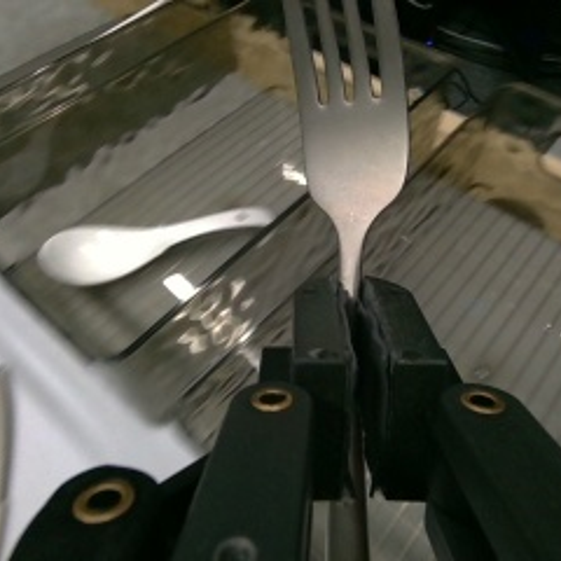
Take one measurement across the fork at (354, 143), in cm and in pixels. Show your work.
True size ≈ 2.2 cm
Endpoints: (304, 150), (408, 136)
Size in pixels = √((408 - 304)² + (150 - 136)²) = 105 px
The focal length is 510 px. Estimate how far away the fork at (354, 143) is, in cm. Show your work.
Depth = focal length · true size / size in pixels = 510 · 2.2 / 105 = 10.7 cm
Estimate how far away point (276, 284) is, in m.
0.261
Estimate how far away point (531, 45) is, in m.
1.441
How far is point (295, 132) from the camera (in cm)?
37.9
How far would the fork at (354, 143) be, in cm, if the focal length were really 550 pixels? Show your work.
Depth = focal length · true size / size in pixels = 550 · 2.2 / 105 = 11.5 cm
